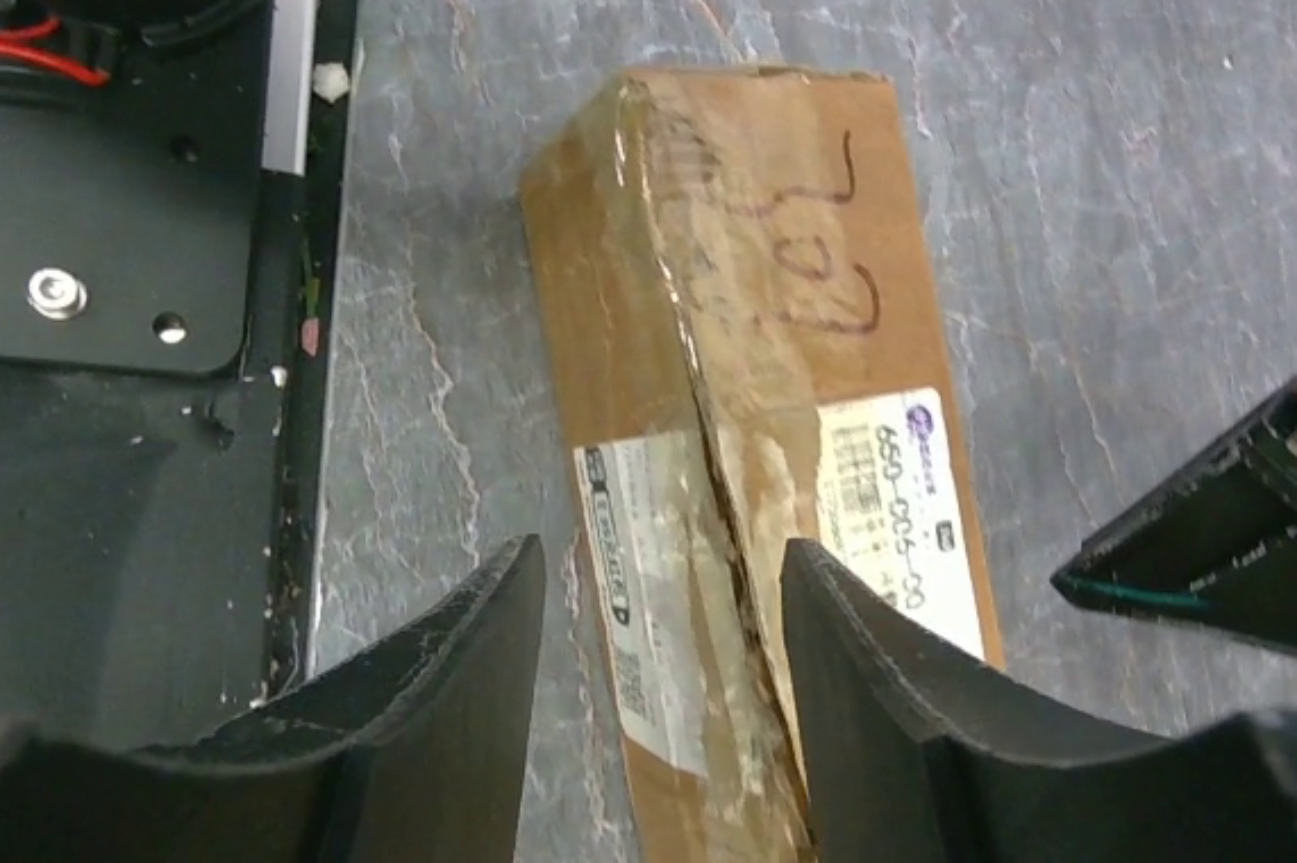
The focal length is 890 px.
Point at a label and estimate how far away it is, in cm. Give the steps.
Position in the image: (630, 482)
Edge pixels: (635, 438), (678, 767)
Apparent size = sqrt((678 - 635)^2 + (767 - 438)^2) = 332 px
True size: about 7.8 cm
Depth = focal length * true size / apparent size = 890 * 7.8 / 332 = 20.9 cm
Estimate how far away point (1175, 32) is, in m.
0.39
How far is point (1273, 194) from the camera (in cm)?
41.3
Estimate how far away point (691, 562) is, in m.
0.19
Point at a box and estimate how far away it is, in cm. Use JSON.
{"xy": [741, 323], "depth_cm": 18.3}
